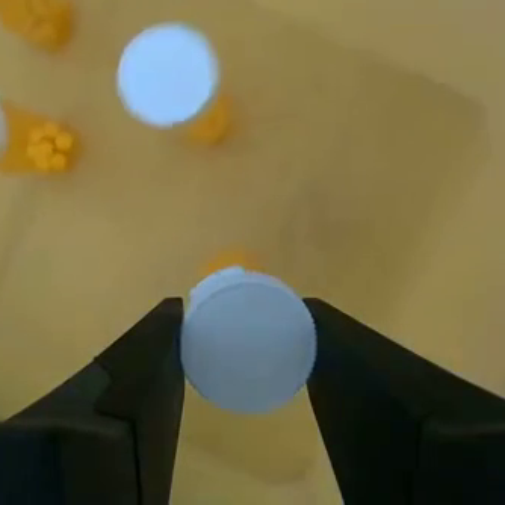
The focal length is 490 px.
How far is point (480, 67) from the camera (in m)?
0.177
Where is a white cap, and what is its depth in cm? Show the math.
Location: (245, 337)
Edge pixels: (232, 412), (263, 274)
Size in pixels = √((263 − 232)² + (412 − 274)²) = 141 px
Real size ≈ 2.8 cm
Distance = focal length × real size ÷ size in pixels = 490 × 2.8 ÷ 141 = 9.7 cm
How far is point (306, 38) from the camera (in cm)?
18.5
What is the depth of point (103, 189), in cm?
20.1
